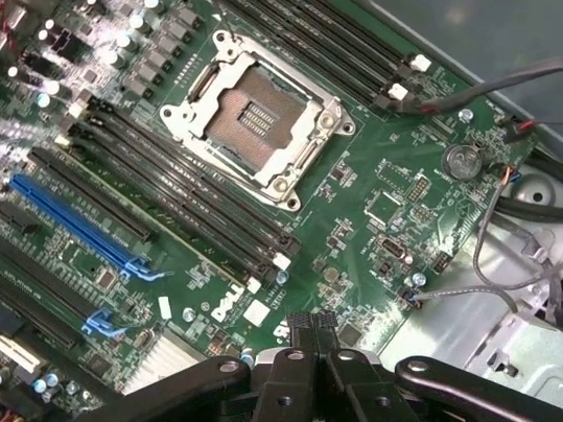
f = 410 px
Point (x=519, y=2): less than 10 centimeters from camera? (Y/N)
N
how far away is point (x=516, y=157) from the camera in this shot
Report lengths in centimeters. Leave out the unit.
24.0
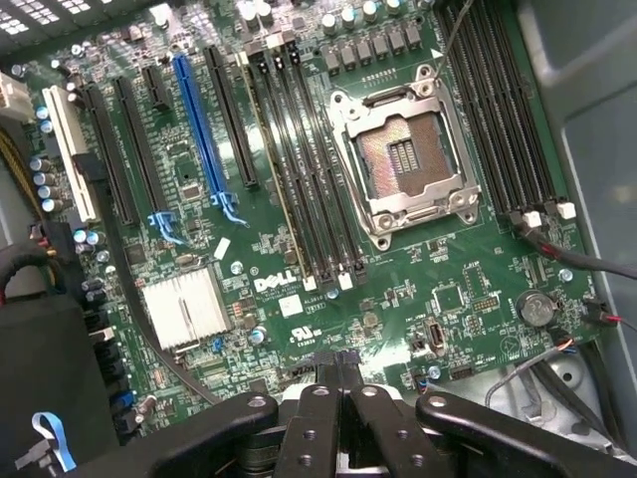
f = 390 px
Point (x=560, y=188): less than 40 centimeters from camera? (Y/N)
Y
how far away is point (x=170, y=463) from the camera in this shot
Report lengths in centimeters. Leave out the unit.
7.7
